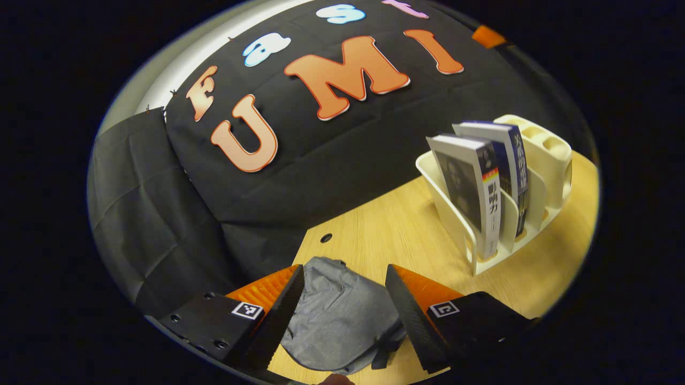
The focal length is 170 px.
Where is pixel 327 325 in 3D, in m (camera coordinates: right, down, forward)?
(-0.028, 0.312, 0.267)

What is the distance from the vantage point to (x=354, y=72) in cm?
44.8

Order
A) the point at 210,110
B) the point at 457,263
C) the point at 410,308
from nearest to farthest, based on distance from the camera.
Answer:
the point at 410,308, the point at 457,263, the point at 210,110

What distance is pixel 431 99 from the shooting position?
0.47m

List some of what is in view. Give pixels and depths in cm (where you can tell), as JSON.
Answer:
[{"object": "grey schoolbag", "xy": [342, 315], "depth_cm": 27.7}, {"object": "white bookshelf", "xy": [508, 226]}]

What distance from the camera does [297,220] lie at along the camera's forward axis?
81.5cm

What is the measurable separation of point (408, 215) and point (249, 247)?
88.8cm

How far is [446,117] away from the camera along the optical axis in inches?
19.44

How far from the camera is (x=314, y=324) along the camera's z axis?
278mm

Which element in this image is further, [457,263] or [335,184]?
[335,184]

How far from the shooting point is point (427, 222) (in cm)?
43.0

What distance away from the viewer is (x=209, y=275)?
62.6 centimetres

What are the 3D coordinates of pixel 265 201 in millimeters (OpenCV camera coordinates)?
(-367, 28, 777)

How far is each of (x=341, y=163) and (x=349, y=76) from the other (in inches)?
15.18

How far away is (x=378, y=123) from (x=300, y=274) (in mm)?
603

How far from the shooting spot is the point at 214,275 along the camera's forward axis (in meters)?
0.65

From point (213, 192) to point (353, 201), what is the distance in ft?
2.56

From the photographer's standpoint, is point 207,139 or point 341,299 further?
point 207,139
